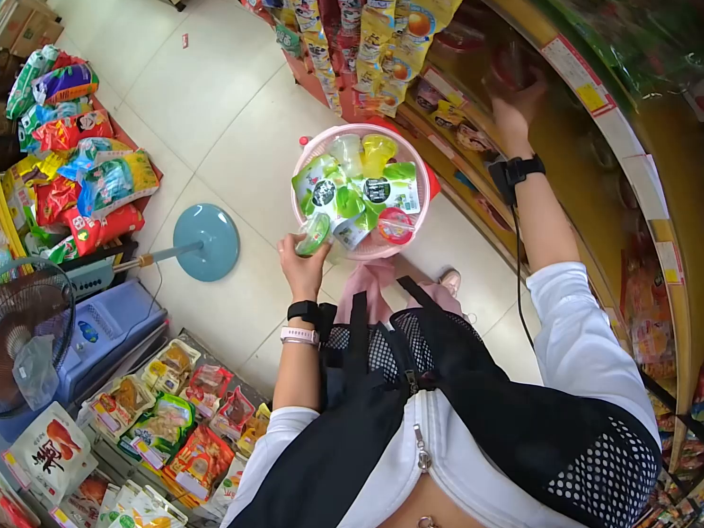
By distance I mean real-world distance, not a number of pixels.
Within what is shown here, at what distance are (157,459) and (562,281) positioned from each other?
0.923 m

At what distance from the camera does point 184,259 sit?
1.261m

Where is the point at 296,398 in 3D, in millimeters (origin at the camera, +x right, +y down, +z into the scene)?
(-79, 192, 378)

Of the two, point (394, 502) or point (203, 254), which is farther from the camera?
point (203, 254)

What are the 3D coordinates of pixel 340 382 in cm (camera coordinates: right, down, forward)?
(-1.6, 17.2, 40.0)

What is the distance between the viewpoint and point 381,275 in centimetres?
112.2

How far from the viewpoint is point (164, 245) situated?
1.257 metres

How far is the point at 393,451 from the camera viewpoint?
178mm

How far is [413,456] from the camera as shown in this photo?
0.546 feet

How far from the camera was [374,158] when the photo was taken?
639 millimetres

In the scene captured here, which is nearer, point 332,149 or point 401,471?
point 401,471

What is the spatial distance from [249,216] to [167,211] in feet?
1.654

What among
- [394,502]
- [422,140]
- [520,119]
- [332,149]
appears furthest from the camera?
[422,140]

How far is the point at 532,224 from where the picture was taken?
1.079 feet

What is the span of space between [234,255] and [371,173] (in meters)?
0.869

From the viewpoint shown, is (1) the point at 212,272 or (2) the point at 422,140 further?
(1) the point at 212,272

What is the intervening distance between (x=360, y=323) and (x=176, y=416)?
2.347ft

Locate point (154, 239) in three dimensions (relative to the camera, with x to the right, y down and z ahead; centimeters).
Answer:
(-103.9, -12.6, 127.5)

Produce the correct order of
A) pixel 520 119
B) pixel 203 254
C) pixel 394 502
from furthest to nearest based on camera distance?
1. pixel 203 254
2. pixel 520 119
3. pixel 394 502

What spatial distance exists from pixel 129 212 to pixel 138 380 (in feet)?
2.818

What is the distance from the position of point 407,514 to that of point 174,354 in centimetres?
104.2

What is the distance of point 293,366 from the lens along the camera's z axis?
1.346 feet

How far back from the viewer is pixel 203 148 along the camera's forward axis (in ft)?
3.853
